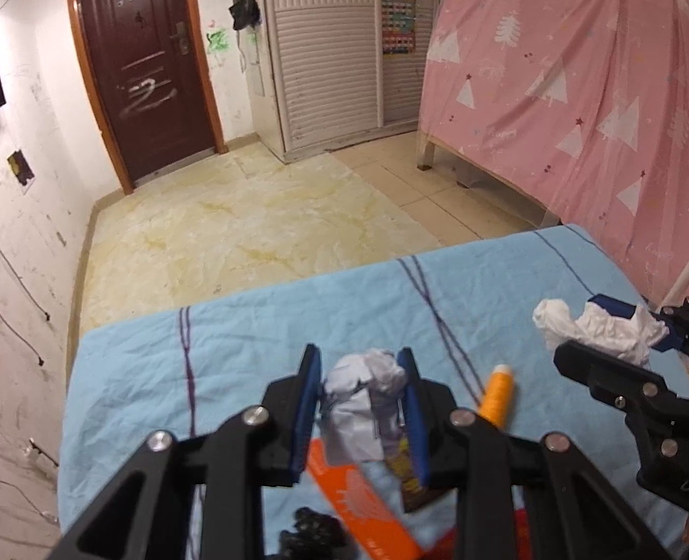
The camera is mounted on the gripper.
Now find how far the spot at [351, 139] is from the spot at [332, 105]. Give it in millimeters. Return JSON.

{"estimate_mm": 312}

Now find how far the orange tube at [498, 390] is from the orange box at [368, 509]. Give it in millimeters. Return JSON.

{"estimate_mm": 113}

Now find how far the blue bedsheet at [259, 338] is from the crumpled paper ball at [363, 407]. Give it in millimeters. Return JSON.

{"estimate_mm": 168}

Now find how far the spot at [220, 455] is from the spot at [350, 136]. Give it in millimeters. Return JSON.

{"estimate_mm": 2324}

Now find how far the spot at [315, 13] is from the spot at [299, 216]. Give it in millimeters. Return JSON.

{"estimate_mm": 1264}

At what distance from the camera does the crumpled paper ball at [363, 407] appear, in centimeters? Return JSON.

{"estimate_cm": 9.0}

